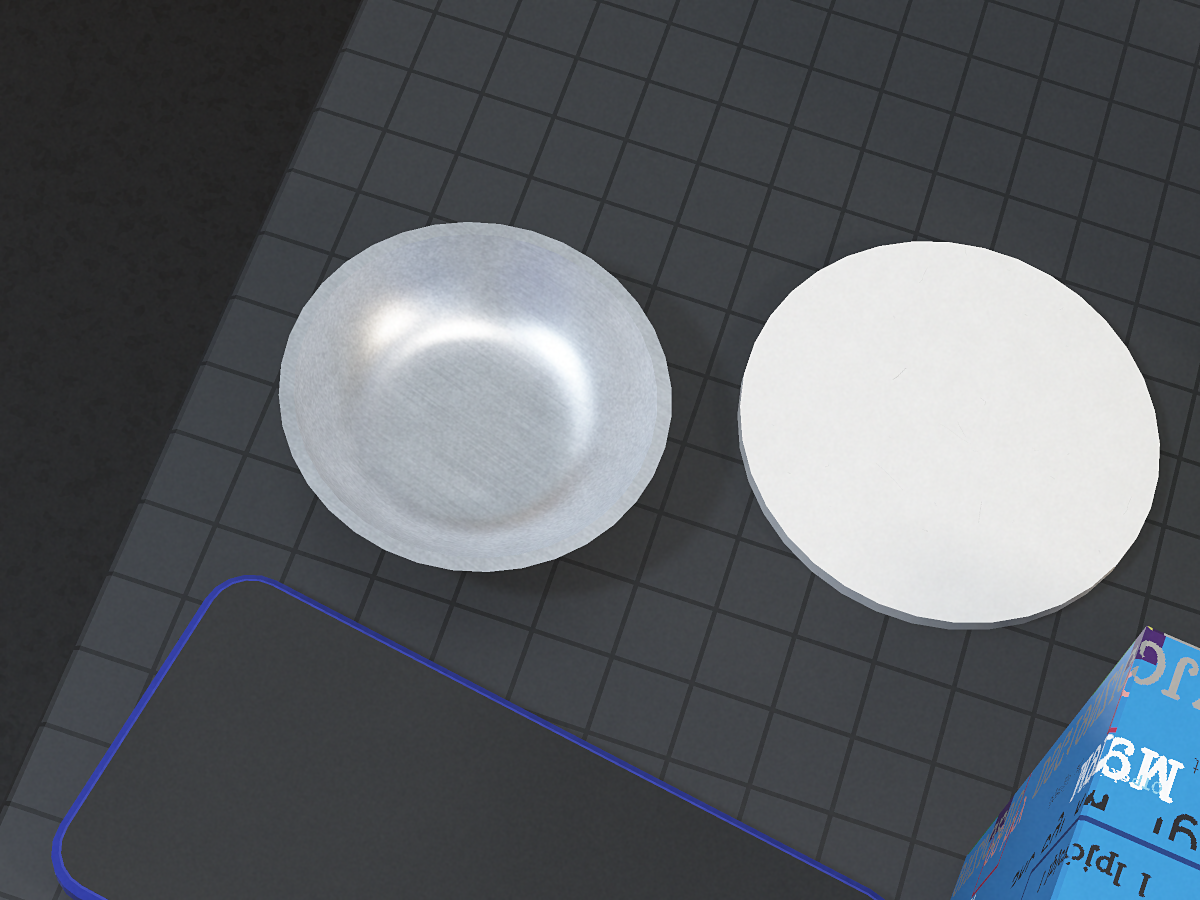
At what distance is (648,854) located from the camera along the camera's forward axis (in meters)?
0.492

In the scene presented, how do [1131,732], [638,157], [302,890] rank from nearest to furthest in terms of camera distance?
[1131,732]
[302,890]
[638,157]

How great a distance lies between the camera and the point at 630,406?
20.84 inches

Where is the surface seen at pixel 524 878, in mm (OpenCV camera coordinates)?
(-15, 83, 488)

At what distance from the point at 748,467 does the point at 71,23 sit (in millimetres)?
837

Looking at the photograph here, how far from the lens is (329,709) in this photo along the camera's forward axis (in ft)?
1.636

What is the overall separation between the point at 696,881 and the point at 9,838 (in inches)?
5.26

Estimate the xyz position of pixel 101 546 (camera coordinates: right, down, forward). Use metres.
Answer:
(-0.230, 0.045, 1.163)

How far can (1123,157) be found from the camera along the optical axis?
0.585 meters

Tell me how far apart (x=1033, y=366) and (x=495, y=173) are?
0.127 m

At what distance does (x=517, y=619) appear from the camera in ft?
1.706

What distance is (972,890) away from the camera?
1.551ft

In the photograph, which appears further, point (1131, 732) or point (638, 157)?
point (638, 157)

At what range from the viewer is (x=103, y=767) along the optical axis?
0.489m

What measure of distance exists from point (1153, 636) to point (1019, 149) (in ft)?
0.701

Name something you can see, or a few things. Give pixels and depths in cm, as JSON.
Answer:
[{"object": "coaster", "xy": [948, 435], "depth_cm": 54.4}]

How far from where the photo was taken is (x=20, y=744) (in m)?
1.118
